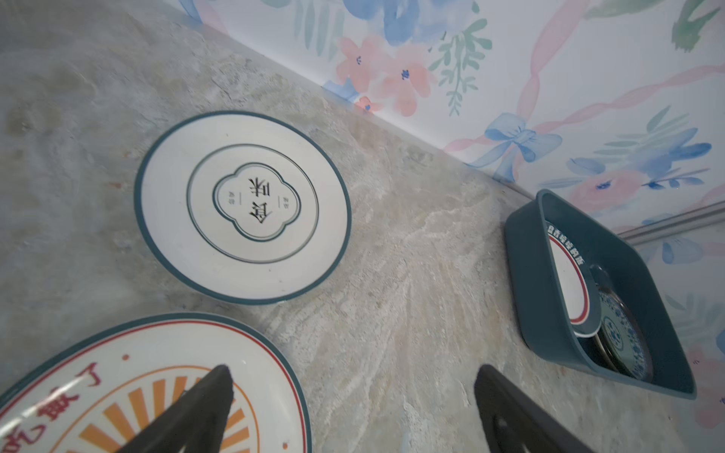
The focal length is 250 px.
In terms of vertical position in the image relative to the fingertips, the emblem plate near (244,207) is further up.
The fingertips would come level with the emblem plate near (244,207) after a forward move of 16.0 centimetres.
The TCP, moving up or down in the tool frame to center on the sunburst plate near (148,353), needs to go 5.5 centimetres down.
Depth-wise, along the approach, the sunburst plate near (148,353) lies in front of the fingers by 5.3 centimetres.
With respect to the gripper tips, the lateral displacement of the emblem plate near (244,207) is 10.6 centimetres to the left.
